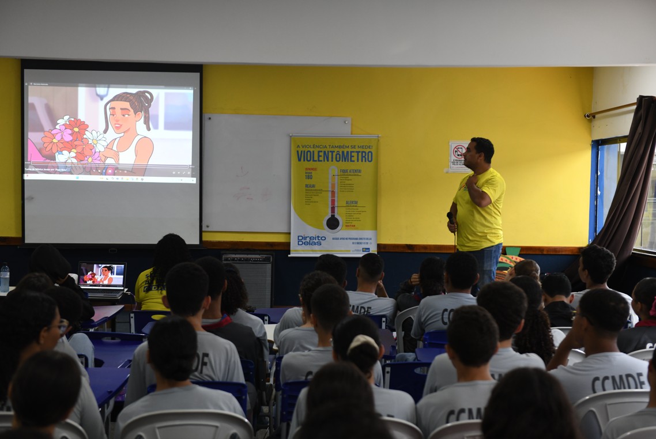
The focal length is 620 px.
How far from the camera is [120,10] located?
5113 millimetres

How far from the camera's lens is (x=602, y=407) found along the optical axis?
199 centimetres

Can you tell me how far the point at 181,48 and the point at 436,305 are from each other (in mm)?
3193

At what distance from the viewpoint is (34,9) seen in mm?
5090

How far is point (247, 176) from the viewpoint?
21.1 ft

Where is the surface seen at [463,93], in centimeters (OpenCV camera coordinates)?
(142, -131, 648)

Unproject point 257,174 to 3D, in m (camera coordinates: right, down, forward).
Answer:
(-0.73, -0.47, 6.44)

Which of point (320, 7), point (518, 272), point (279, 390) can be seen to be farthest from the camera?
point (320, 7)

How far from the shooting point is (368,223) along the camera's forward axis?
6.50 metres

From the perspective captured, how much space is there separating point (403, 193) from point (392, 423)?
4.86 m

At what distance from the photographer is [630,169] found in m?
5.71

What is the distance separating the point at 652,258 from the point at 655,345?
10.4ft

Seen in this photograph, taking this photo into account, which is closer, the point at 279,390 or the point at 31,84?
the point at 279,390

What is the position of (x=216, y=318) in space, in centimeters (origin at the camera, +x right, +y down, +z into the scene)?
(-53, 48, 297)

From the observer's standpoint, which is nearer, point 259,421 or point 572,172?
point 259,421

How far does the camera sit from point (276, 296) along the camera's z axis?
21.4ft

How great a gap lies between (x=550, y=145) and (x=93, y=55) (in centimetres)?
455

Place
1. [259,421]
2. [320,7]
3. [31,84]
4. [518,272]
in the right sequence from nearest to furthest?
1. [259,421]
2. [518,272]
3. [320,7]
4. [31,84]

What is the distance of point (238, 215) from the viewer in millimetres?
6434

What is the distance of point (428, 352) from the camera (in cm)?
291

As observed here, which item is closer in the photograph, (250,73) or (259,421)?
(259,421)

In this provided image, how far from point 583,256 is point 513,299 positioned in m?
1.72

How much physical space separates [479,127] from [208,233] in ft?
9.95
